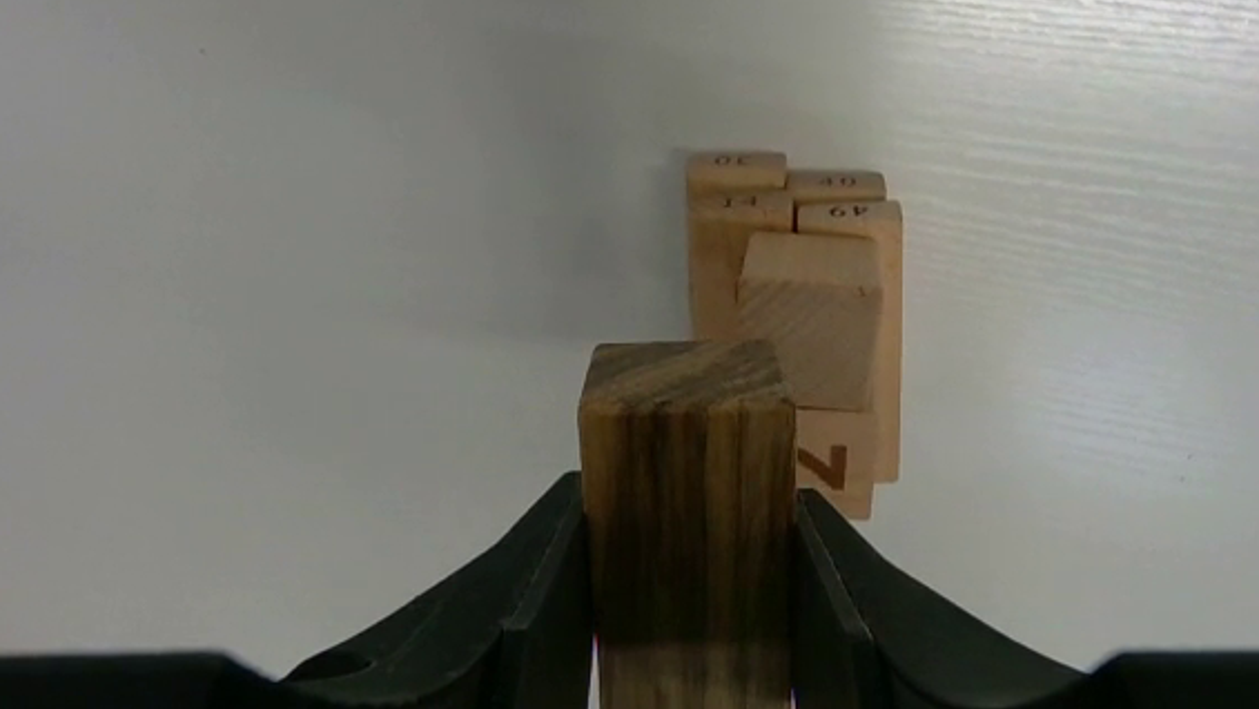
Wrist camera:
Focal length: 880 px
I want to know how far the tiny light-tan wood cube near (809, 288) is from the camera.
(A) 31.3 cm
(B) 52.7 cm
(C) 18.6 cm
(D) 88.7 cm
C
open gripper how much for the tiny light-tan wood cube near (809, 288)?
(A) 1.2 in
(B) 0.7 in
A
